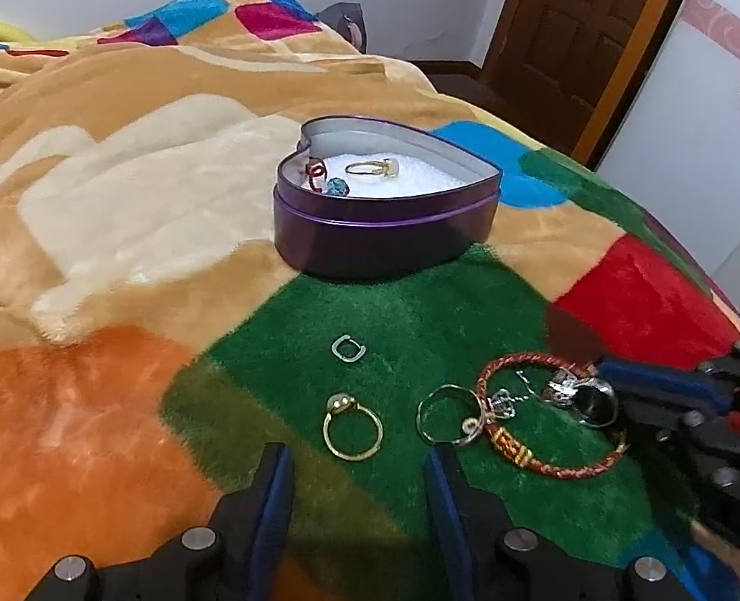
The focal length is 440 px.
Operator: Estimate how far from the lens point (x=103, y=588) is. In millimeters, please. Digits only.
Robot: 59
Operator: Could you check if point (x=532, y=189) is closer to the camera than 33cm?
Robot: Yes.
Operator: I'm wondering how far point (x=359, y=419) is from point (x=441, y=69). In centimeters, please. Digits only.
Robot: 217.4
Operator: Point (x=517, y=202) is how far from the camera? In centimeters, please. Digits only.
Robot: 23.6
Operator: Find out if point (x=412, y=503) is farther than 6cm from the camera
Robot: Yes.
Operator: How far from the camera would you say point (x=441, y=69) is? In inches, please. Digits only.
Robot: 76.0
